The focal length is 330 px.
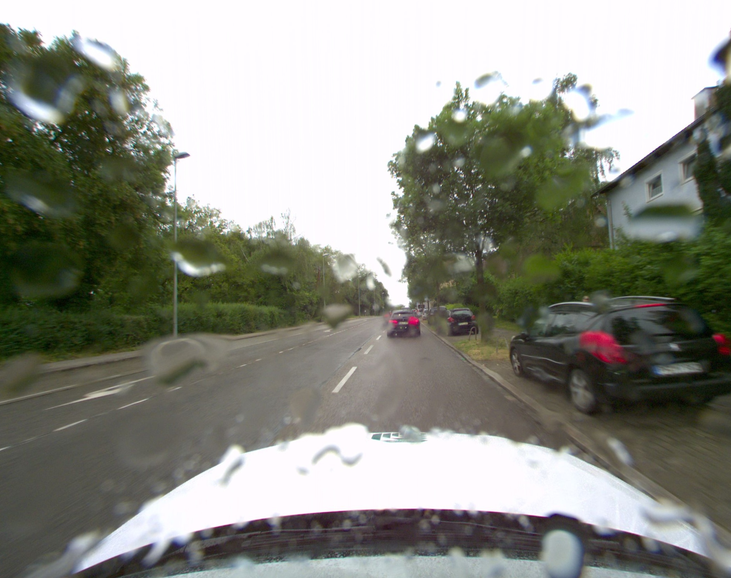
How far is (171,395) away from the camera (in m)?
6.45

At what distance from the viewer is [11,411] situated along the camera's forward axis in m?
6.20

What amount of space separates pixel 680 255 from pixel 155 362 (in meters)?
16.6

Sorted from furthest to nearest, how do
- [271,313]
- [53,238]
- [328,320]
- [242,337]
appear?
[328,320]
[271,313]
[242,337]
[53,238]

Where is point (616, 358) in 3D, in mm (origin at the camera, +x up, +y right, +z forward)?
(-844, 3093, 3791)

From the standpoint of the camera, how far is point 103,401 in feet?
21.5

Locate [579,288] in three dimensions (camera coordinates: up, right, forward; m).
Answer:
(0.02, 8.76, 12.87)

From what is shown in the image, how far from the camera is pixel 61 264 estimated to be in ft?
41.2

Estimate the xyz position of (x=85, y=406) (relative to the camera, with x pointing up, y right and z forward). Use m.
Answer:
(-1.99, -4.70, 6.04)

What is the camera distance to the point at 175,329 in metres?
20.8

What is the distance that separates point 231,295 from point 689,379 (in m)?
51.6

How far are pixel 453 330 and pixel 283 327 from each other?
948 inches

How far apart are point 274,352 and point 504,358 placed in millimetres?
8311

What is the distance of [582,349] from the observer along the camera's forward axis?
3.99 meters

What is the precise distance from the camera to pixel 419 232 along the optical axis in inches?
448

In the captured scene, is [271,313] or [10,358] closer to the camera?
[10,358]

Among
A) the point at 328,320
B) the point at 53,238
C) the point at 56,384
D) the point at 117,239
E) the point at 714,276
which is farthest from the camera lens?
the point at 328,320

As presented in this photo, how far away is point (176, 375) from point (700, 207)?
46.0 feet

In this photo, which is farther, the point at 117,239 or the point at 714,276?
the point at 117,239

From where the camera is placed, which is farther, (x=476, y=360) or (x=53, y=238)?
(x=53, y=238)

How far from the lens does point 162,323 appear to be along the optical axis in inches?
786

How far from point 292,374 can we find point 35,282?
14922 millimetres

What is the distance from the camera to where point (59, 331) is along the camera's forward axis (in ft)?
46.9
